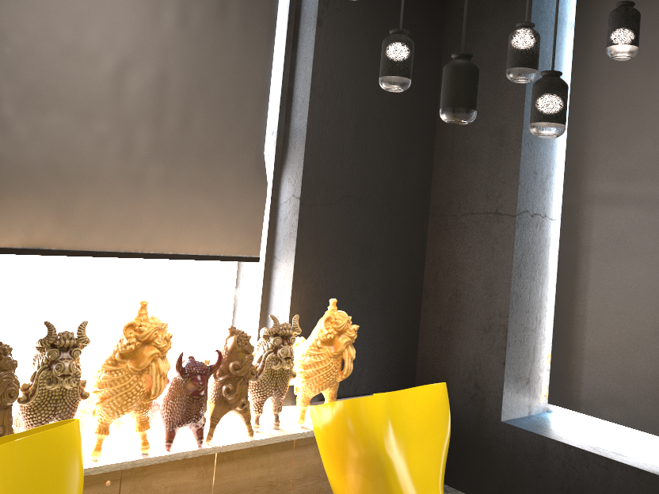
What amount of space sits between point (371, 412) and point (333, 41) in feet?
7.13

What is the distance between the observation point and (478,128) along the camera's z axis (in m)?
4.41

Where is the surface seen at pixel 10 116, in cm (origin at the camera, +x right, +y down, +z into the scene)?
(-144, -59, 311)

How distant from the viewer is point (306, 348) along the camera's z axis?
3612 millimetres

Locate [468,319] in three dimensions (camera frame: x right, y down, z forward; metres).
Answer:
(0.86, 0.45, 4.44)

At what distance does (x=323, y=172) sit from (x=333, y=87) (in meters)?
0.51

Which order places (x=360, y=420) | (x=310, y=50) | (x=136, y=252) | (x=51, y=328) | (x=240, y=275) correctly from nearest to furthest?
1. (x=51, y=328)
2. (x=360, y=420)
3. (x=136, y=252)
4. (x=310, y=50)
5. (x=240, y=275)

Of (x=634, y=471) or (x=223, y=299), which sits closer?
(x=634, y=471)

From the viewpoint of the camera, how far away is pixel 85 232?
3.41 m

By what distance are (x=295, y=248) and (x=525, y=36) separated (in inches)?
71.9

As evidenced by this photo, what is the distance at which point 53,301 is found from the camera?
3630 mm

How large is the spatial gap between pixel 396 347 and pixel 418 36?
203 cm

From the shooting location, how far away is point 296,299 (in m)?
4.03

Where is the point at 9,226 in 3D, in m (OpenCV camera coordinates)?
(-1.45, -0.10, 3.17)

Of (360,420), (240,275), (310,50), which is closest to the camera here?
(360,420)

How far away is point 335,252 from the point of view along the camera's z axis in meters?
4.19

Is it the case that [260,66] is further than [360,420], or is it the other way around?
[260,66]

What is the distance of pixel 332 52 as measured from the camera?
4.03 metres

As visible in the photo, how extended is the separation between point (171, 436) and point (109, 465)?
299 mm

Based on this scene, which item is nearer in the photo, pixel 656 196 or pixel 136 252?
pixel 136 252

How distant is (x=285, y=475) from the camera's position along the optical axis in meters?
3.59

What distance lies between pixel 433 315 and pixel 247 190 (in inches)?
60.3

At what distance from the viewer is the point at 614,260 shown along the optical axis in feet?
13.7
